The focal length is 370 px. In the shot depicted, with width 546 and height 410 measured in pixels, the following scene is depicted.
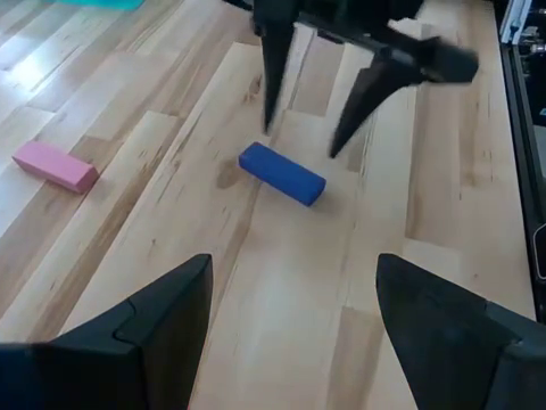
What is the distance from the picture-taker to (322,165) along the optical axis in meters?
0.34

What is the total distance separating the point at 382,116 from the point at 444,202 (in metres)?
0.11

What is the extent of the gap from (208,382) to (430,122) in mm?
314

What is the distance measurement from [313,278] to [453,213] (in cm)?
13.4

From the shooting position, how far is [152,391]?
0.202ft

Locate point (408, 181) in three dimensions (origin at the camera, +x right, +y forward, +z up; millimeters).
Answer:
(120, 329, 21)

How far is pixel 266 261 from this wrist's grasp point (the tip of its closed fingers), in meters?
0.17

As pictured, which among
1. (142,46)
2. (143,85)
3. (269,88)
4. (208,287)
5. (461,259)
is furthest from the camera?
(142,46)

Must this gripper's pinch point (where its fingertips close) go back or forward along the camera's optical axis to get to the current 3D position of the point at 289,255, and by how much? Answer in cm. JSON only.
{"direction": "forward", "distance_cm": 17.4}

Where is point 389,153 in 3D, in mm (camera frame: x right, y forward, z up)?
(109, 348, 48)

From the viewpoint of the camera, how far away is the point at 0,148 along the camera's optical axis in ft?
1.11

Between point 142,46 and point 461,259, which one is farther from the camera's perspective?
point 142,46

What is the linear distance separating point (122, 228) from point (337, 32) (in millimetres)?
215

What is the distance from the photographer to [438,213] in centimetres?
30.9

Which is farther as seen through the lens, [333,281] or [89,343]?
[333,281]

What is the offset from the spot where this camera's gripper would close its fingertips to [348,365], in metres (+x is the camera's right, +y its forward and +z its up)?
(0.041, 0.129, -0.084)

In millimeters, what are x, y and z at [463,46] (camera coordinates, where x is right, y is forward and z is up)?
(234, 456, 195)

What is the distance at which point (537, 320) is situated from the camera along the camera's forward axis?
25.8cm

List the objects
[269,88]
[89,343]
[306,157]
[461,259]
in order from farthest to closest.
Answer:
1. [306,157]
2. [461,259]
3. [269,88]
4. [89,343]

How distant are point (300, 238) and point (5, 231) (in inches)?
9.34

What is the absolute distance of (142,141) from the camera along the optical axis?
349 millimetres

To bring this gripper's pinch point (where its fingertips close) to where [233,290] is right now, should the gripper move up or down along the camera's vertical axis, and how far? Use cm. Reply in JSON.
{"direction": "down", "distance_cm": 4.2}

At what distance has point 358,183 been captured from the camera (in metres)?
0.33

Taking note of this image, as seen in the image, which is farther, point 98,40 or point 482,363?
point 98,40

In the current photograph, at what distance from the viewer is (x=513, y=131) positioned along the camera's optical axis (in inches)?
14.57

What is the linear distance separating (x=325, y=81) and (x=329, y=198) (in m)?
0.16

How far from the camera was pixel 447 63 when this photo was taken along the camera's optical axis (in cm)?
23.1
